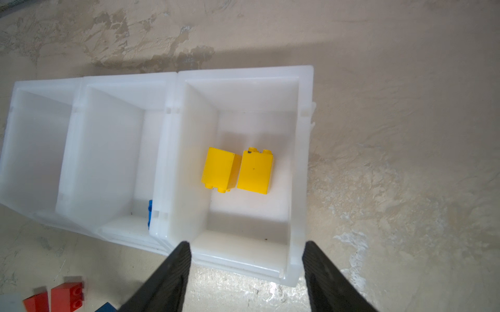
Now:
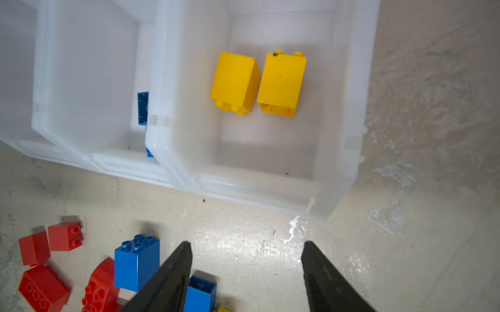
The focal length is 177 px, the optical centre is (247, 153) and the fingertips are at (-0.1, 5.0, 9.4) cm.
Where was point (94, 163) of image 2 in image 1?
[101, 235]
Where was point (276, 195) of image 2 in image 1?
[254, 267]
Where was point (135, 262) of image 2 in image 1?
out of view
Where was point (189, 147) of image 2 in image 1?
[183, 229]
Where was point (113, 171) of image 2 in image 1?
[117, 239]
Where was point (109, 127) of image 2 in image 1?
[116, 200]
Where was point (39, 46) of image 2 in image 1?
[68, 149]
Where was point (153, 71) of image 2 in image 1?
[157, 177]
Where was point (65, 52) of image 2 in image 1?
[87, 151]
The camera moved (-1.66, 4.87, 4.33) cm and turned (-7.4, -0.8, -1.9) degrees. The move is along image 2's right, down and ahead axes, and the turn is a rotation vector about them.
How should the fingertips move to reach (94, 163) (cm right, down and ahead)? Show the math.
Same point in image 1: (101, 235)
Lens distortion: small, but non-square pixels can throw off triangulation
Depth by eye ≈ 18.1 cm
Right of the camera = (x - centre x) × depth / focal length = (94 - 247) × 18.1 / 177 = -15.6 cm
Down from the camera = (y - centre y) × depth / focal length = (163 - 153) × 18.1 / 177 = 1.0 cm
Offset = (right, down, depth) - fingertips = (-15.6, 1.0, 18.1) - (-0.1, 5.0, 9.4) = (-15.5, -4.0, 8.7) cm
Is that point where the fingertips would close? no
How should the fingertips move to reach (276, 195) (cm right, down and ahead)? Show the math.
Same point in image 1: (254, 267)
Lens distortion: small, but non-square pixels can throw off triangulation
Depth by eye ≈ 13.6 cm
Right of the camera ≈ 2.3 cm
Down from the camera ≈ 3.0 cm
Offset = (right, down, depth) - fingertips = (2.3, 3.0, 13.6) - (-0.1, 5.0, 9.4) = (2.4, -2.0, 4.2) cm
Is that point where the fingertips would close? no
